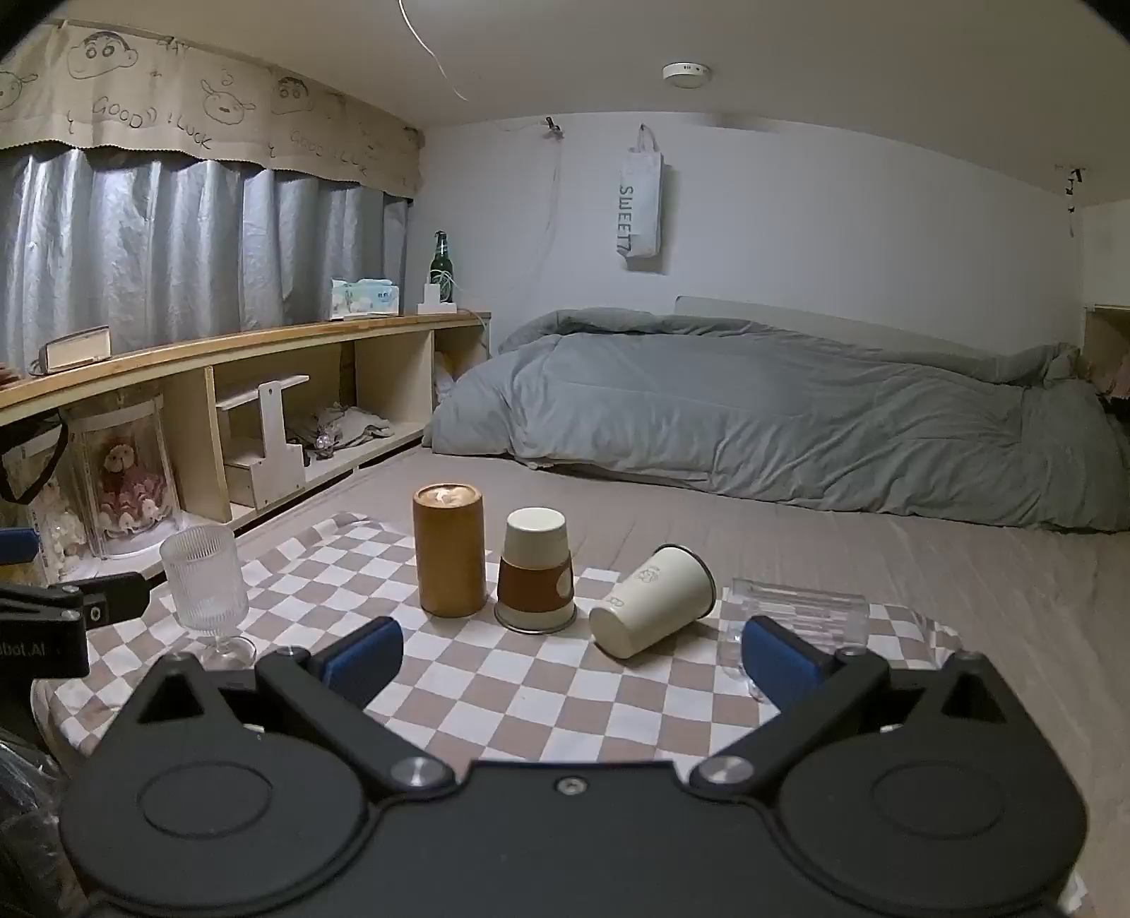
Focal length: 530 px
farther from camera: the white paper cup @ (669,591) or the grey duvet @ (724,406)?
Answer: the grey duvet
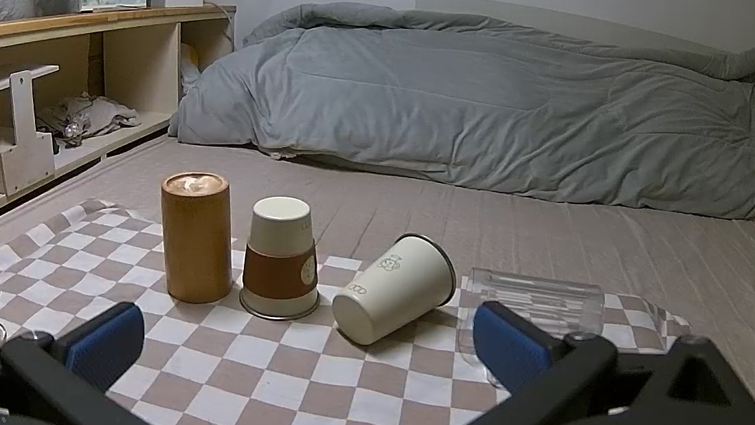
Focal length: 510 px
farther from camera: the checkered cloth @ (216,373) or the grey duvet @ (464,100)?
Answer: the grey duvet
